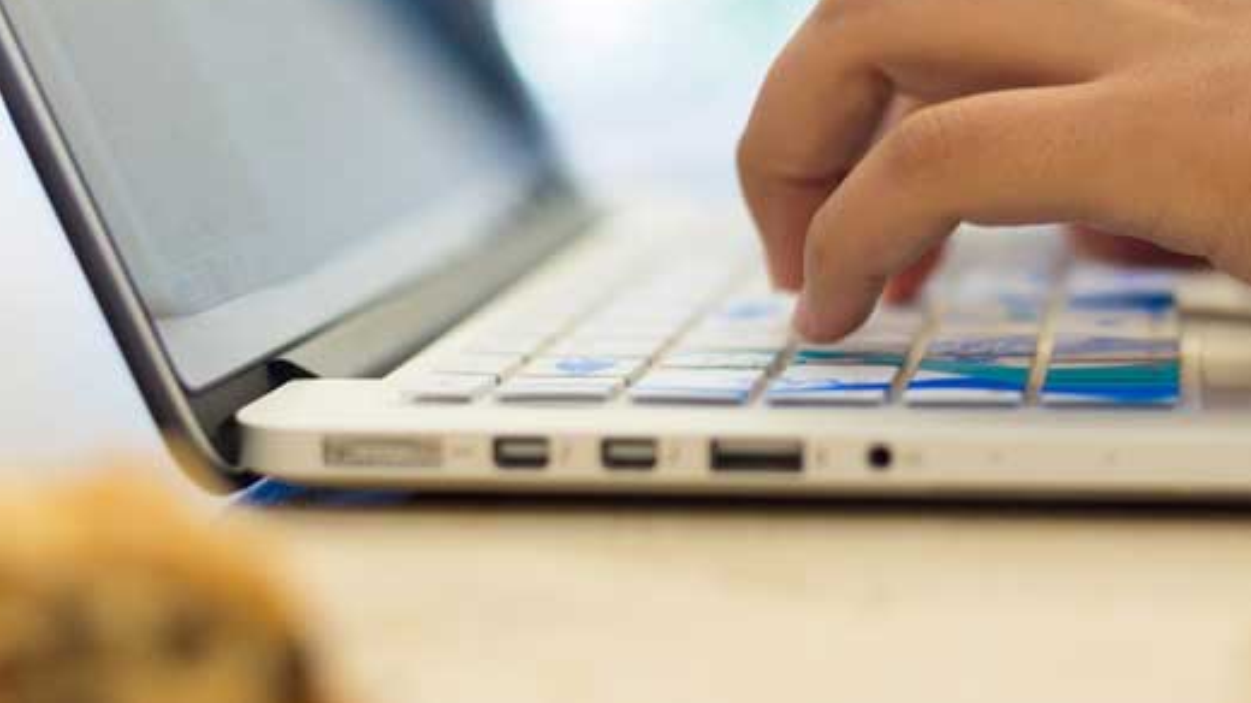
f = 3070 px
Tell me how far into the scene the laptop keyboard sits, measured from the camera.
16.9 in
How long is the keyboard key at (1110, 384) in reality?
0.7 in
